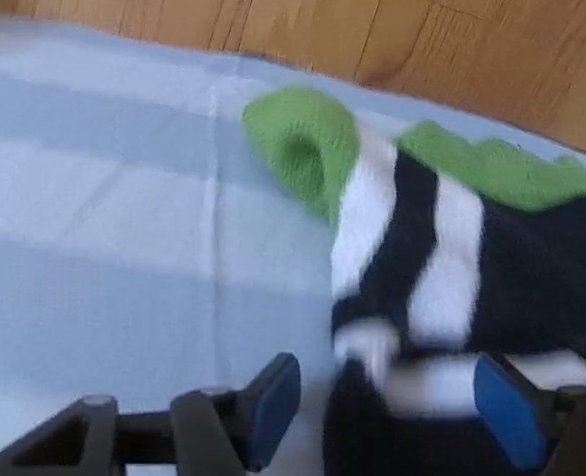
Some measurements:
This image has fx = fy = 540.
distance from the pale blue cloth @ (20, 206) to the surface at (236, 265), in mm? 91
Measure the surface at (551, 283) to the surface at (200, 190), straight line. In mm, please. 155
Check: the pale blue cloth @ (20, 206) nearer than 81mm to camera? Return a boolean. false
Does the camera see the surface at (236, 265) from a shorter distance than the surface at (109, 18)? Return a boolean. true
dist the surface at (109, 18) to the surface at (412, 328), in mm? 291
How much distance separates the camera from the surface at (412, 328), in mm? 183
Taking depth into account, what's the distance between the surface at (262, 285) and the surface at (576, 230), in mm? 165
